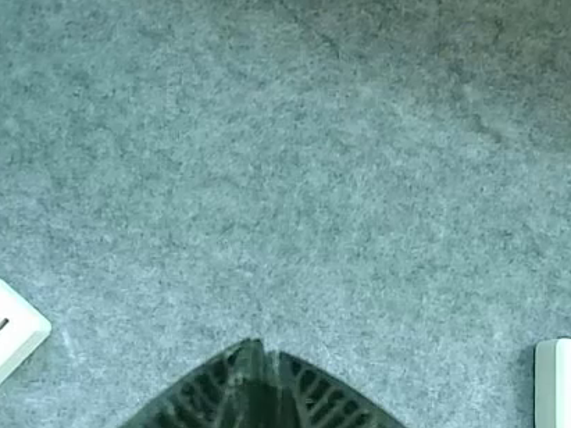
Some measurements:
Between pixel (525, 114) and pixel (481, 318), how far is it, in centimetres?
Looks like 9.6 cm.
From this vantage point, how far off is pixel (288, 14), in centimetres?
About 27.7 cm from the camera.
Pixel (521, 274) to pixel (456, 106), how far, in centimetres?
Roughly 7.9 cm in a straight line.
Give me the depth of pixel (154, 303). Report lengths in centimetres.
Roughly 23.7 cm from the viewpoint.
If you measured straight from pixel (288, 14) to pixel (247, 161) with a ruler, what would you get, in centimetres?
Best guess: 7.0 cm.
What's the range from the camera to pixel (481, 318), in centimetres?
About 25.1 cm from the camera.
